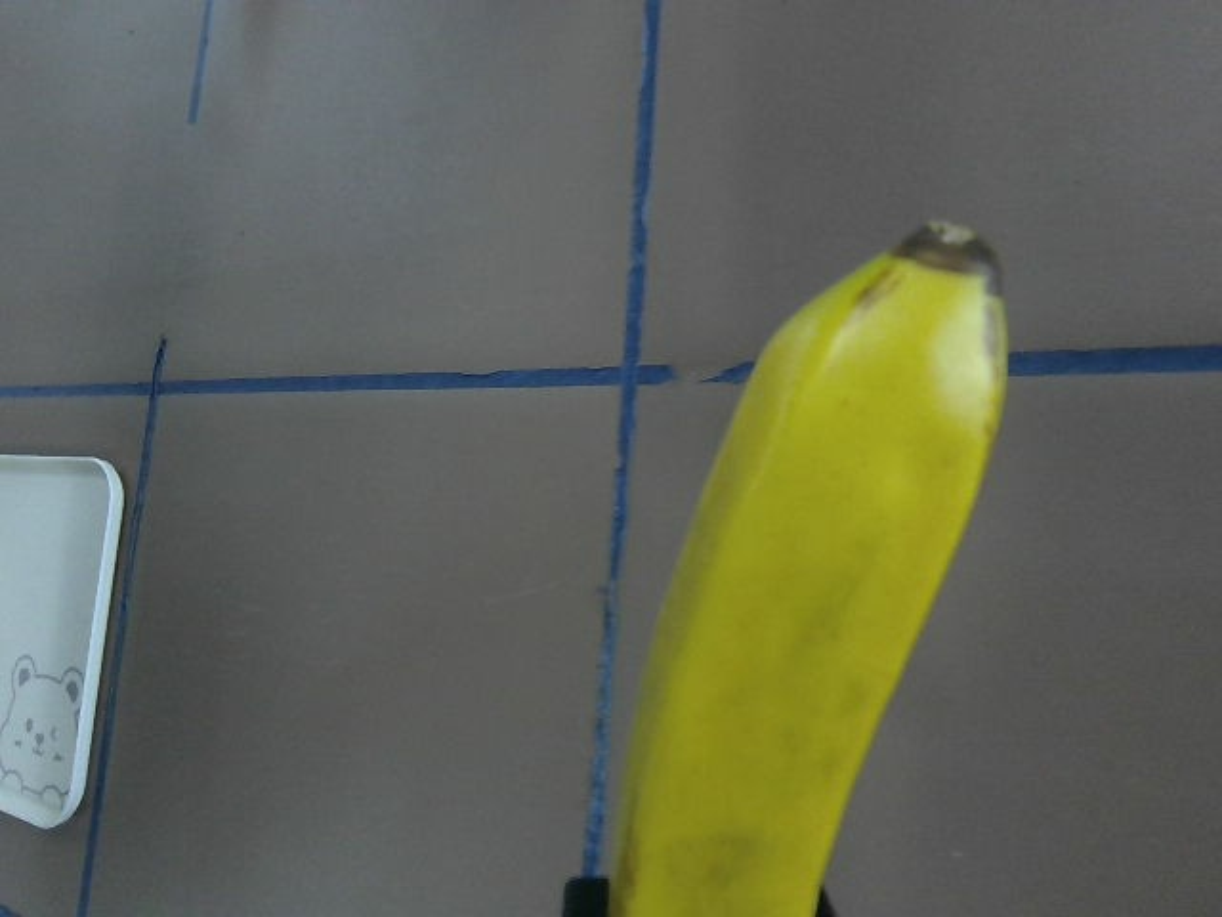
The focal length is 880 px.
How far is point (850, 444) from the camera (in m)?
0.107
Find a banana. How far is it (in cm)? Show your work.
Position in the image: (837, 497)
Edge pixels: (690, 533), (921, 625)
Apparent span = √((921 - 690)² + (625 - 533)²) = 249 px
True span ≈ 3.3 cm
Distance = focal length × true span / apparent span = 880 × 3.3 / 249 = 11.7 cm
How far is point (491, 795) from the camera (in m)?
0.460
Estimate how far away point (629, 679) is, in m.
0.430
